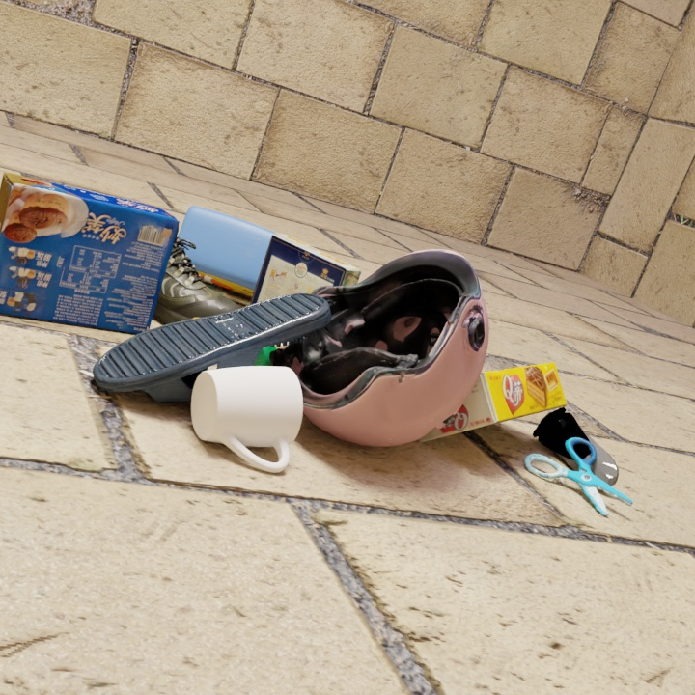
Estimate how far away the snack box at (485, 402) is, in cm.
111.5
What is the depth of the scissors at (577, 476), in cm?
107.1
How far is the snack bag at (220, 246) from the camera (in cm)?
146.0
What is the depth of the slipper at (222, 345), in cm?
94.3
